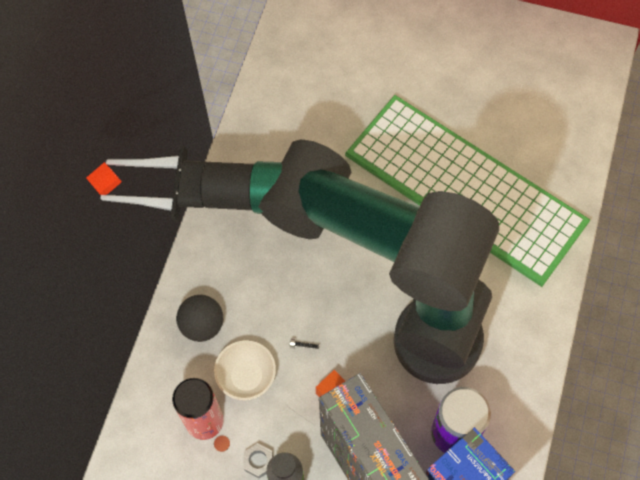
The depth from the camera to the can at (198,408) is 130 cm.
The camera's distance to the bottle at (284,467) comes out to 128 cm.
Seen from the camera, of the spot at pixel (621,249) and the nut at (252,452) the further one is the spot at pixel (621,249).
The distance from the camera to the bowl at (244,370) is 146 cm.
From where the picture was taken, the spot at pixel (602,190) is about 156 cm away.
